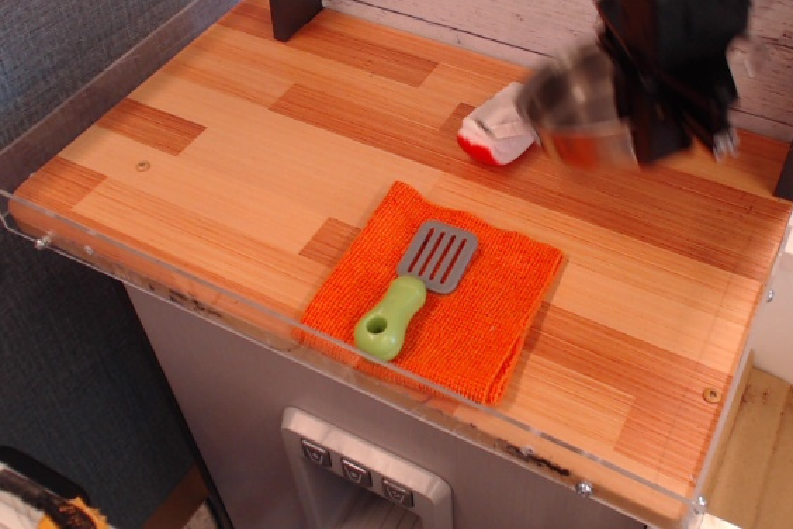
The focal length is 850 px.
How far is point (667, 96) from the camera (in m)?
0.368
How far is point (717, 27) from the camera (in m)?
0.361
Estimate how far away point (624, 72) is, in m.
0.390
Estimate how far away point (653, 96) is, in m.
0.371
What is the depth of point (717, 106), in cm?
33.8
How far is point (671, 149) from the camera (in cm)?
40.1
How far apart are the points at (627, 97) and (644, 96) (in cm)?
2.0
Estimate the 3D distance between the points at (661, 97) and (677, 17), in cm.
3.6
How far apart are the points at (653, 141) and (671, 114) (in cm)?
1.9
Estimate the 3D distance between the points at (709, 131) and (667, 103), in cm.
2.5
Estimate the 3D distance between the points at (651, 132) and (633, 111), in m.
0.021
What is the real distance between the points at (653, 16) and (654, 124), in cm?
5.3
